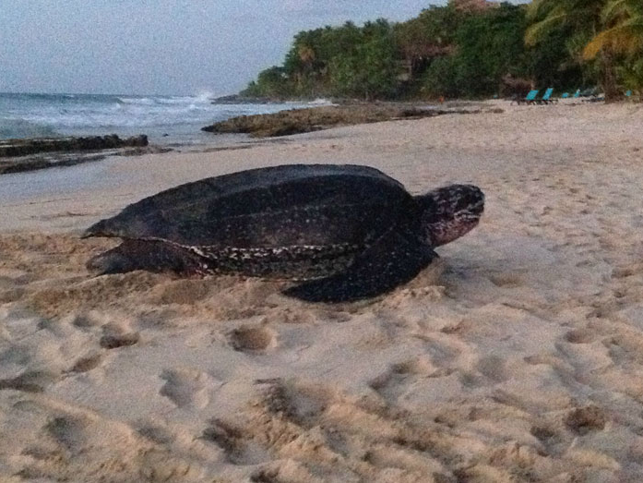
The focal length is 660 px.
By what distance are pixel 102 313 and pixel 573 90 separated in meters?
42.2

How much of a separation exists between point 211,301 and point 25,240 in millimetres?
1715

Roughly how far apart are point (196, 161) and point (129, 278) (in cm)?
653

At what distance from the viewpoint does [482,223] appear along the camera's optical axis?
4.28 m

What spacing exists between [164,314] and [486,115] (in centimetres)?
1862

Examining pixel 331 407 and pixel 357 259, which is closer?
pixel 331 407

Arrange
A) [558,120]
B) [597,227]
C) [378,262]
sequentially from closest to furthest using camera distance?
1. [378,262]
2. [597,227]
3. [558,120]

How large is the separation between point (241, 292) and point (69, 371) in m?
0.87

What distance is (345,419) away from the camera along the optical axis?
176 cm

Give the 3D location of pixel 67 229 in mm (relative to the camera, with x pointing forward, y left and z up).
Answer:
(4228, 1617, 76)

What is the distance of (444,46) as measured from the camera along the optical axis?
59836 millimetres

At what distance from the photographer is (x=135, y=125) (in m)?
21.6

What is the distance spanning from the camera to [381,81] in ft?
189

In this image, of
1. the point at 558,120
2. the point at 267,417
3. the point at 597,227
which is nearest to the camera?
the point at 267,417

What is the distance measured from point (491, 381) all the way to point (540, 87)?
4231cm

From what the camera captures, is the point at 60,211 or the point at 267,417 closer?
the point at 267,417

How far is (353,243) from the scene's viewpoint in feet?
8.99

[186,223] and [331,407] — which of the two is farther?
[186,223]

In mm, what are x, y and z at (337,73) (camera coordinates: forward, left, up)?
(66686, -1577, 16884)

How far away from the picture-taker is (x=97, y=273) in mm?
3046

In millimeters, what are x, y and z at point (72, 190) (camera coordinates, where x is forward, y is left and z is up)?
(6814, 2559, 521)

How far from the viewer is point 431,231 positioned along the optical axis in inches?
120

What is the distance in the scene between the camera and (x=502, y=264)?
3.29 meters
